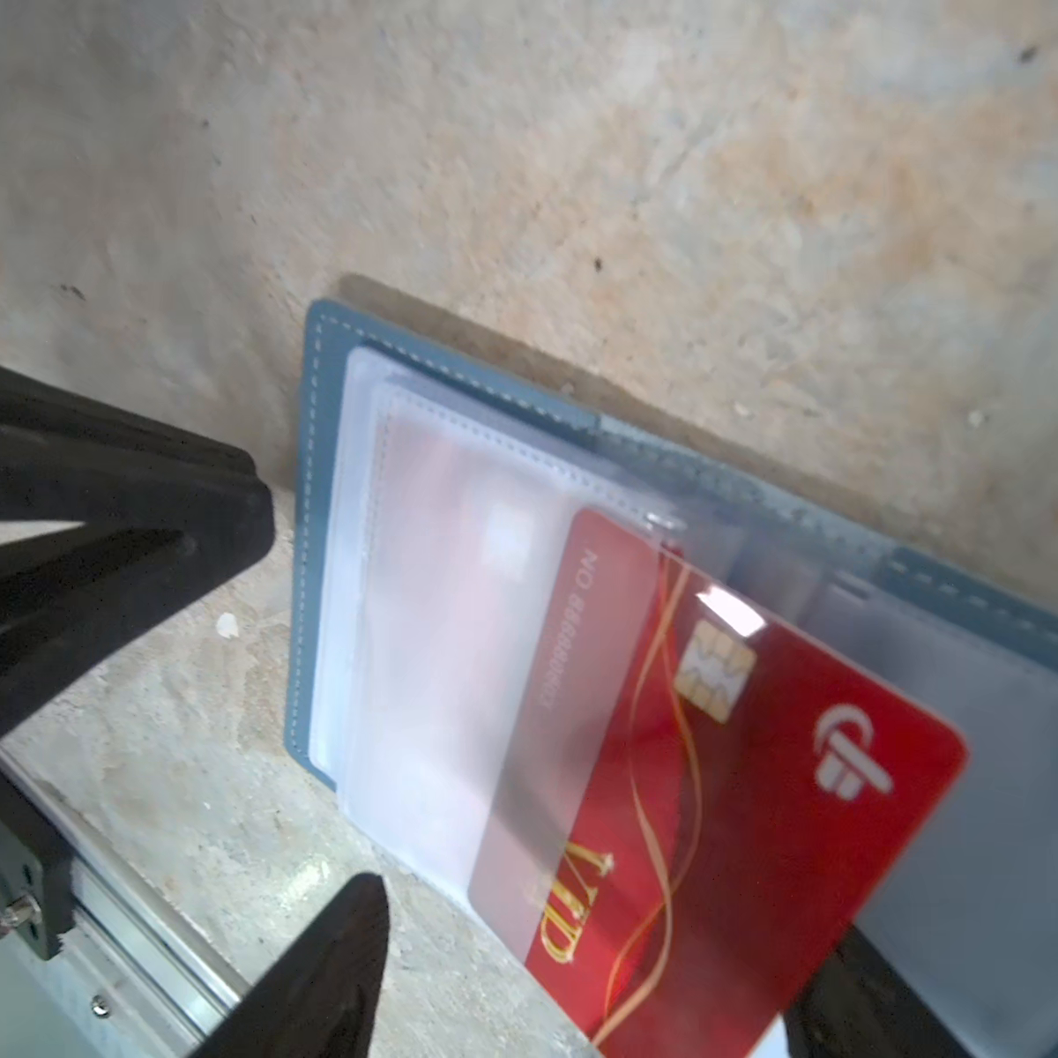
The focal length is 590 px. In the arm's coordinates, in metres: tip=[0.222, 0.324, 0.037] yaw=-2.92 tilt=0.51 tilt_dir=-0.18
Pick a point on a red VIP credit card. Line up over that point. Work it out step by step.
Red VIP credit card: at (761, 777)
Going straight down, the gripper lands at: (580, 882)
Offset right in the picture ≈ 0.028 m
Offset up in the picture ≈ 0.030 m
Picture right, in the arm's axes = (cos(yaw), sin(yaw)) = (cos(-2.92), sin(-2.92)) = (-0.976, -0.220)
Picture up, in the arm's axes = (-sin(yaw), cos(yaw)) = (0.220, -0.976)
Move = offset right · picture right + offset up · picture up = 0.028 · (-0.976, -0.220) + 0.030 · (0.220, -0.976) = (-0.021, -0.035) m
Target = tip + move = (0.222, 0.324) + (-0.021, -0.035) = (0.201, 0.289) m
Length of the move = √((-0.021)² + (-0.035)²) = 0.041 m
Already lined up (within 0.02 m)? 0.041 ≥ 0.02, so no
